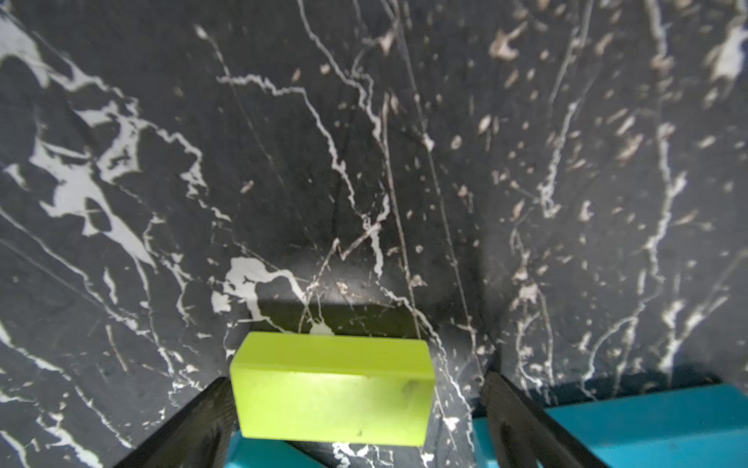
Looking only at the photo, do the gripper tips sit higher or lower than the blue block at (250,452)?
higher
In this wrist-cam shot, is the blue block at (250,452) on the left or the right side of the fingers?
left
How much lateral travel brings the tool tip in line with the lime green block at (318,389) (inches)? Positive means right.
-0.5
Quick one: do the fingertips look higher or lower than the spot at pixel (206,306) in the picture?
lower
